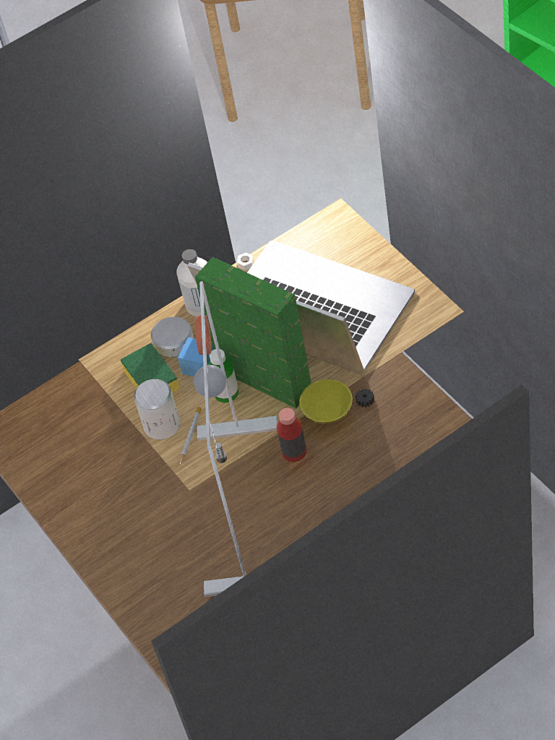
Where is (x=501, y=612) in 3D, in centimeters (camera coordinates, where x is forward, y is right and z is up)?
(359.1, 46.9, -50.6)

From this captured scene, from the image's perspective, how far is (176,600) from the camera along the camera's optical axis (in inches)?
125.06

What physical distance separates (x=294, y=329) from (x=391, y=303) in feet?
1.114

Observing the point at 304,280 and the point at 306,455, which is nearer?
the point at 306,455

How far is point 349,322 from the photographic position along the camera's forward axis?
3512 mm

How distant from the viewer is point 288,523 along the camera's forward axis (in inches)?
127.90

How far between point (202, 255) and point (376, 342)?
2.257 ft

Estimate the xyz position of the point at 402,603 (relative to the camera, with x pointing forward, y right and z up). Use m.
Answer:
(3.288, 0.240, -0.447)

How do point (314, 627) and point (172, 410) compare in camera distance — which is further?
point (172, 410)

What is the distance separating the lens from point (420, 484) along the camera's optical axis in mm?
3040

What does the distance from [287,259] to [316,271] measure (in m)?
0.072

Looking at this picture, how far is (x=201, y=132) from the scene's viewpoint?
12.297ft

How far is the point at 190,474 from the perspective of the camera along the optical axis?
334.6cm

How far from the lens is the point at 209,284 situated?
3251 mm

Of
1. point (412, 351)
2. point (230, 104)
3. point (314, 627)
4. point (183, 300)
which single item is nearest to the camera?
point (314, 627)

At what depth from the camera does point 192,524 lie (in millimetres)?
3275

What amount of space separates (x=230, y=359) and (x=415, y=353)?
927 millimetres
